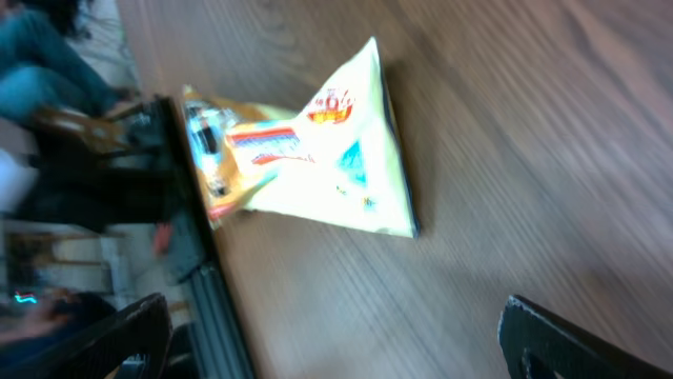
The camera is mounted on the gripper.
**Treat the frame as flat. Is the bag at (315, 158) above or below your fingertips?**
Above.

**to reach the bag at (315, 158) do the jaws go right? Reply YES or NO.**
NO

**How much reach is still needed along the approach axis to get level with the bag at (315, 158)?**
Approximately 183 millimeters.

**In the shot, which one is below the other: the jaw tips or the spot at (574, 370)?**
The spot at (574, 370).

